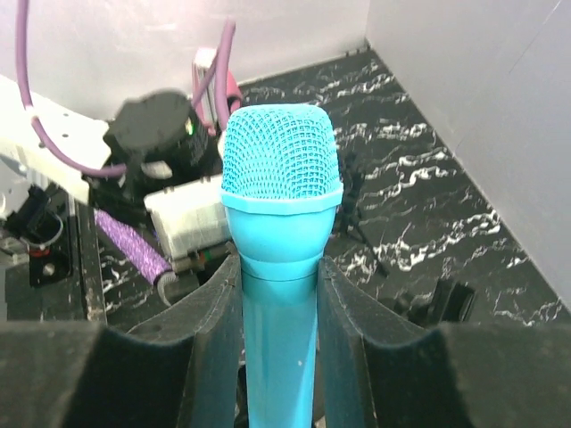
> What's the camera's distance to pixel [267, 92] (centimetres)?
Approx. 80.3 centimetres
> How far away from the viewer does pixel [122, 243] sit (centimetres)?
Approx. 59.5 centimetres
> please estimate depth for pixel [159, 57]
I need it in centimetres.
Approx. 75.1 centimetres
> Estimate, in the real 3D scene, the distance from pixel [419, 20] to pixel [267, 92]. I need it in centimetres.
Approx. 34.5 centimetres
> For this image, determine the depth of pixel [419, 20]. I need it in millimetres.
Approx. 683 millimetres
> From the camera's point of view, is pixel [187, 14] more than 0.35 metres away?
Yes
